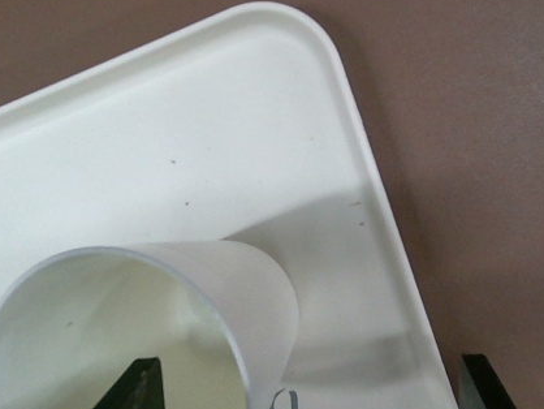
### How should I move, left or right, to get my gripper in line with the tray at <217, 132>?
Hmm, left.

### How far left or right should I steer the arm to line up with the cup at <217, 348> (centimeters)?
My estimate is 4.0 centimeters to the left.

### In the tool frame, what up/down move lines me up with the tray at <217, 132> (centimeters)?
It's 7.4 centimeters up.

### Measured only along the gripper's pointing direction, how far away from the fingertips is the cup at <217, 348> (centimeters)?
Estimated 4.0 centimeters.

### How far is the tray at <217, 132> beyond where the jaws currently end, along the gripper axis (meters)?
The tray at <217, 132>: 0.050 meters.

